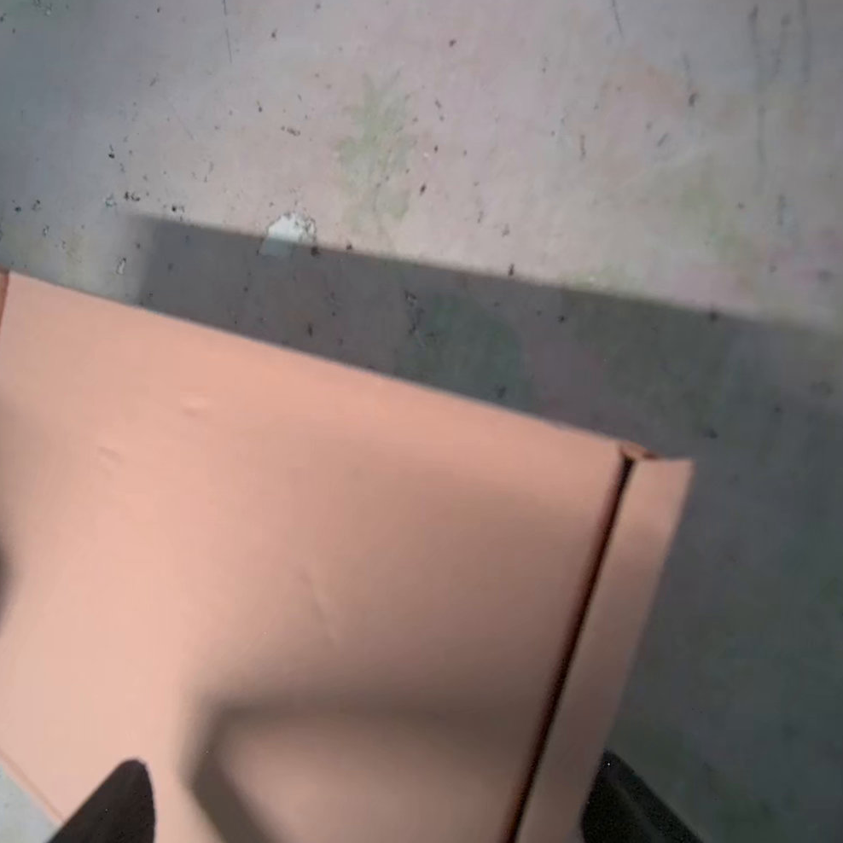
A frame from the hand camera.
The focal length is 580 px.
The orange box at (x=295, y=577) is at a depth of 9 cm.
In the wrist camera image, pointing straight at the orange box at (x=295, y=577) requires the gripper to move up.
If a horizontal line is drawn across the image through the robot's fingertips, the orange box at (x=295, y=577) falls above it.
